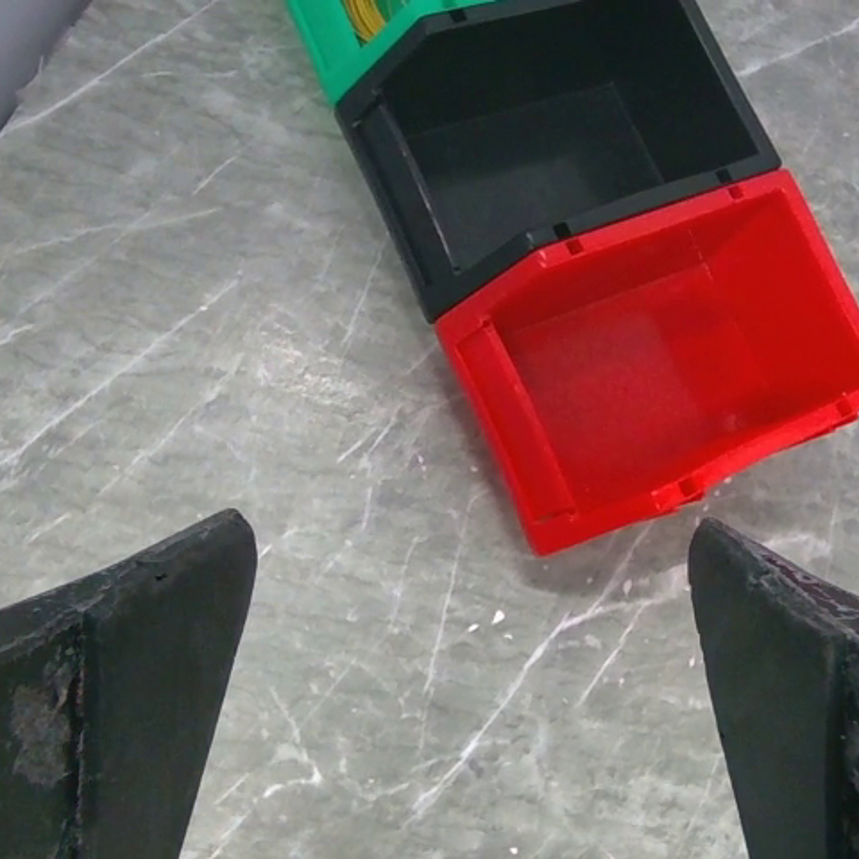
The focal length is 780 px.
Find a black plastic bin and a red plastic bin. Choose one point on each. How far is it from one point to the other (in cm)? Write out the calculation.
Black plastic bin: at (548, 115), depth ≈ 43.9 cm
Red plastic bin: at (663, 349), depth ≈ 41.8 cm
Gap in the image plane ≈ 14.9 cm
Depth gap = 43.9 − 41.8 = 2.1 cm
Straight-line distance = √(gap in the image plane² + depth gap²) = √(14.9² + 2.1²) = 15.0 cm
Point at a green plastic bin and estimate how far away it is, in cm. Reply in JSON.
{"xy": [342, 58], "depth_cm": 37.5}
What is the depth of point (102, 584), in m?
0.102
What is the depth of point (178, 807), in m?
0.114
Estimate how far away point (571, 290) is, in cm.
37.2
